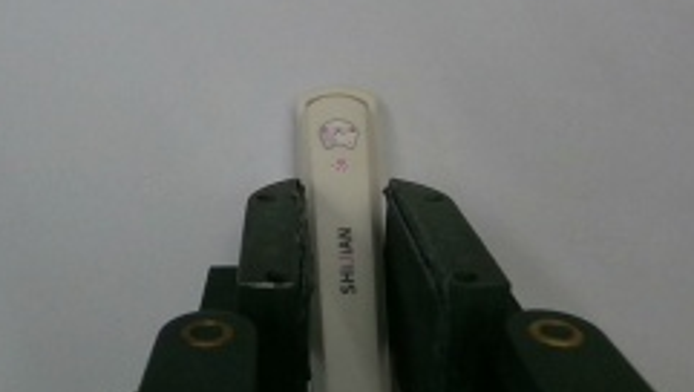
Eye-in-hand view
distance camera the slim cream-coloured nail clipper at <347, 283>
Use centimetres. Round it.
It's roughly 9 cm from the lens.
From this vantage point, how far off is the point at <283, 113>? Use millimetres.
Estimated at 124 mm.
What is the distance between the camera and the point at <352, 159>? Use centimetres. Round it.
That's 10 cm.
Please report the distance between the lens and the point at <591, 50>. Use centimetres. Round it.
About 13 cm from the camera.
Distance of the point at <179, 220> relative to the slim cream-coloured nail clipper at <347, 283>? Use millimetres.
I get 41 mm.
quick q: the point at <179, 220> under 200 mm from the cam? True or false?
True.
